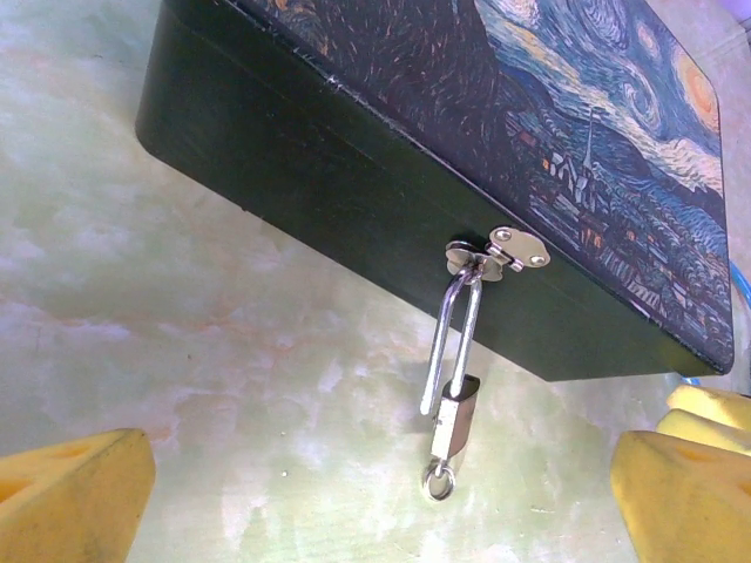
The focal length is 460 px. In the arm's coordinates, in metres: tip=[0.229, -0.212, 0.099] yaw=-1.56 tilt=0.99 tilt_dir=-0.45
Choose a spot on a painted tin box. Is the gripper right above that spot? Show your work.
Painted tin box: pixel (387, 153)
Going straight down, the gripper lands at: (246, 429)
Error right in the picture ~ 0.006 m
Error up in the picture ~ 0.073 m
Picture right, in the arm's axes = (cos(yaw), sin(yaw)) = (cos(-1.56), sin(-1.56)) = (0.011, -1.000)
Picture up, in the arm's axes = (-sin(yaw), cos(yaw)) = (1.000, 0.011)
Move = error right * picture right + error up * picture up = 0.006 * (0.011, -1.000) + 0.073 * (1.000, 0.011) = (0.073, -0.005) m
Target = tip + move = (0.229, -0.212) + (0.073, -0.005) = (0.302, -0.217) m
Length of the move = sqrt(0.073**2 + (-0.005)**2) = 0.073 m
Lined up (within 0.02 m)? 0.073 >= 0.02, so no
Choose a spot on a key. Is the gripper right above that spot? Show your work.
Key: pixel (441, 479)
Going straight down, the gripper lands at: (246, 429)
Error right in the picture ~ 0.089 m
Error up in the picture ~ -0.019 m
Picture right, in the arm's axes = (cos(yaw), sin(yaw)) = (cos(-1.56), sin(-1.56)) = (0.011, -1.000)
Picture up, in the arm's axes = (-sin(yaw), cos(yaw)) = (1.000, 0.011)
Move = error right * picture right + error up * picture up = 0.089 * (0.011, -1.000) + (-0.019) * (1.000, 0.011) = (-0.018, -0.089) m
Target = tip + move = (0.229, -0.212) + (-0.018, -0.089) = (0.211, -0.301) m
Length of the move = sqrt((-0.018)**2 + (-0.089)**2) = 0.091 m
Lined up (within 0.02 m)? 0.091 >= 0.02, so no
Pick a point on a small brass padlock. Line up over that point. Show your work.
Small brass padlock: pixel (455, 413)
Going straight down, the gripper lands at: (246, 429)
Error right in the picture ~ 0.077 m
Error up in the picture ~ 0.008 m
Picture right, in the arm's axes = (cos(yaw), sin(yaw)) = (cos(-1.56), sin(-1.56)) = (0.011, -1.000)
Picture up, in the arm's axes = (-sin(yaw), cos(yaw)) = (1.000, 0.011)
Move = error right * picture right + error up * picture up = 0.077 * (0.011, -1.000) + 0.008 * (1.000, 0.011) = (0.009, -0.077) m
Target = tip + move = (0.229, -0.212) + (0.009, -0.077) = (0.238, -0.289) m
Length of the move = sqrt(0.009**2 + (-0.077)**2) = 0.078 m
Lined up before the move (within 0.02 m)? 0.078 >= 0.02, so no
